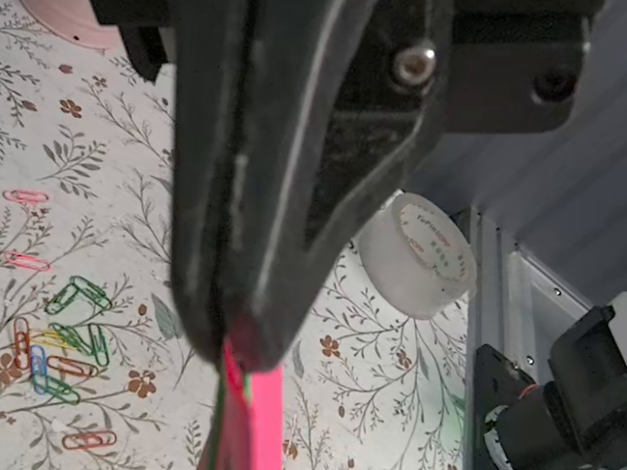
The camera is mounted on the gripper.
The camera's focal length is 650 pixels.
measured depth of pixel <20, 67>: 46 centimetres
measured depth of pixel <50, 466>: 31 centimetres
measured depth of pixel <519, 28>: 13 centimetres
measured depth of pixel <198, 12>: 8 centimetres
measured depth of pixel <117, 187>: 45 centimetres
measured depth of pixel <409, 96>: 10 centimetres
